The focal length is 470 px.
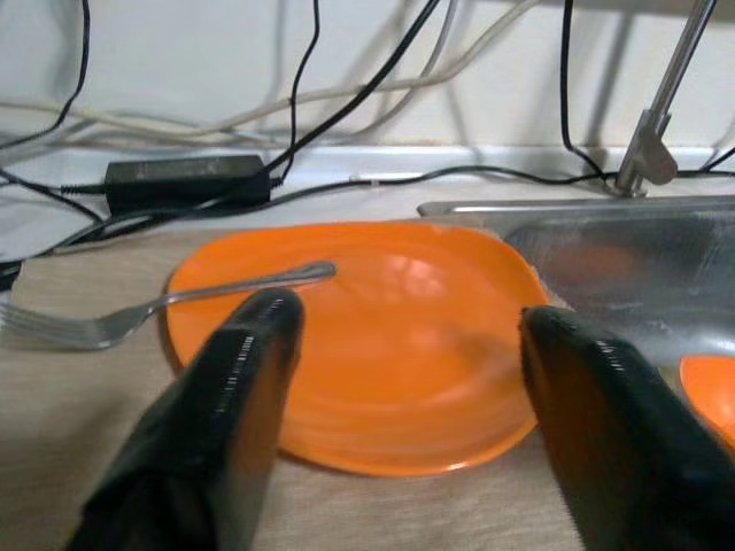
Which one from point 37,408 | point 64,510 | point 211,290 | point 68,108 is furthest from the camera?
point 68,108

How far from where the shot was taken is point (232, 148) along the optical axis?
0.432m

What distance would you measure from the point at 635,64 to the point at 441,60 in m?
0.232

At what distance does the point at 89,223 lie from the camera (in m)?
0.364

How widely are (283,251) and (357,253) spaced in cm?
5.4

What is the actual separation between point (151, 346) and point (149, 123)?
0.244 metres

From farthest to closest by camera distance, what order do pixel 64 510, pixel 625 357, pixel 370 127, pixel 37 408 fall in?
pixel 370 127
pixel 37 408
pixel 64 510
pixel 625 357

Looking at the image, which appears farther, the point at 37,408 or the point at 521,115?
the point at 521,115

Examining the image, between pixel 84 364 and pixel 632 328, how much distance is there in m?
0.565

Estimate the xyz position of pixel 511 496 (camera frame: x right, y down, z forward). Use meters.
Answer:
(0.056, 0.088, 0.188)

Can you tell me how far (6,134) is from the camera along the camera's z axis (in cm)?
38.5

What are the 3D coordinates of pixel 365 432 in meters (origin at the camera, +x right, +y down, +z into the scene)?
(-0.004, 0.068, 0.206)

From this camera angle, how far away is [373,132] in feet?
1.570

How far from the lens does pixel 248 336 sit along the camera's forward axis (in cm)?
7.7

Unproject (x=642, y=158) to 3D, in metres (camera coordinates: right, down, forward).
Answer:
(0.276, -0.123, 0.477)

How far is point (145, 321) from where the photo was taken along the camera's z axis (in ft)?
0.870

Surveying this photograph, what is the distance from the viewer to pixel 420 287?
0.314 m

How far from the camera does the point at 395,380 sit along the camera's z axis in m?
0.237

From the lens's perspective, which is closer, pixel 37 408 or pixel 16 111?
pixel 37 408

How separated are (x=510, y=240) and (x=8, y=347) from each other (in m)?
0.371

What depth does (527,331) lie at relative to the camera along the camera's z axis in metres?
0.097

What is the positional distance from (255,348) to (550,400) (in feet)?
0.182

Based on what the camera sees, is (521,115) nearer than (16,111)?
No
